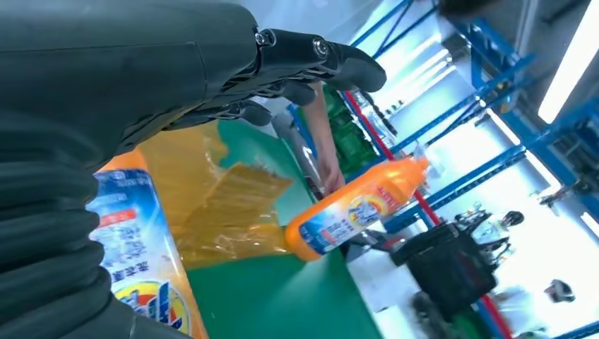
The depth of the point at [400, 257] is 1.02 m.
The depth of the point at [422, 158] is 0.49 m.
